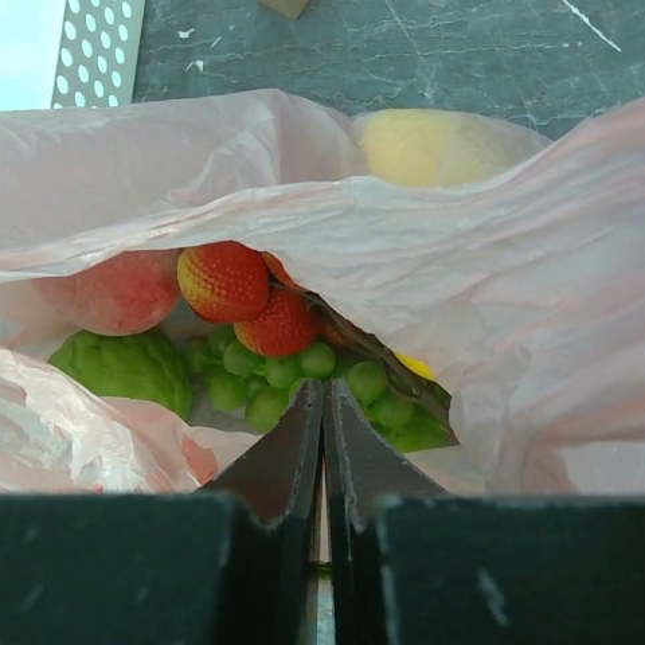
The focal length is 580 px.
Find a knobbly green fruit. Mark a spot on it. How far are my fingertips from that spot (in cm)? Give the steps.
Where the fingertips would meet: pixel (324, 391), depth ≈ 14.9 cm
Knobbly green fruit: pixel (118, 366), depth ≈ 27.3 cm
Forward = object depth - fingertip depth = 27.3 - 14.9 = 12.4 cm
Right of the fingertips ≈ -9.8 cm
Down from the fingertips ≈ 0.2 cm
Total distance = √(forward² + right² + down²) = √(12.4² + (-9.8)² + 0.2²) = 15.8 cm
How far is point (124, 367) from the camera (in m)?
0.274
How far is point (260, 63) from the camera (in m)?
0.349
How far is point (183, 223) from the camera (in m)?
0.156
